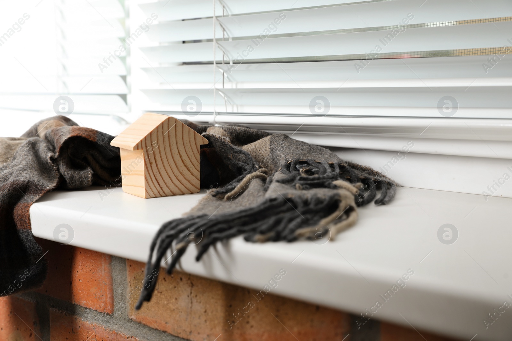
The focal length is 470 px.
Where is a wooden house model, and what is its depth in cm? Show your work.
Pixel: (159, 156)
Edges: (118, 135), (199, 179)
Apparent size = √((199 − 118)² + (179 − 135)²) = 92 px
Actual size ≈ 10.5 cm
Distance = focal length × actual size / apparent size = 470 × 10.5 / 92 = 53.6 cm
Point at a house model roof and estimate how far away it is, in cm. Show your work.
Pixel: (147, 128)
Edges: (110, 143), (183, 122)
Apparent size = √((183 − 110)² + (143 − 122)²) = 76 px
Actual size ≈ 8.5 cm
Distance = focal length × actual size / apparent size = 470 × 8.5 / 76 = 52.6 cm
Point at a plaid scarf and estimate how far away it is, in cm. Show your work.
Pixel: (267, 195)
Edges: (154, 237), (385, 176)
Apparent size = √((385 − 154)² + (237 − 176)²) = 239 px
Actual size ≈ 24.2 cm
Distance = focal length × actual size / apparent size = 470 × 24.2 / 239 = 47.6 cm
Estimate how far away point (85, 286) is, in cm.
54.4
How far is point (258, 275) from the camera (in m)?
0.394
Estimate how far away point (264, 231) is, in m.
0.401
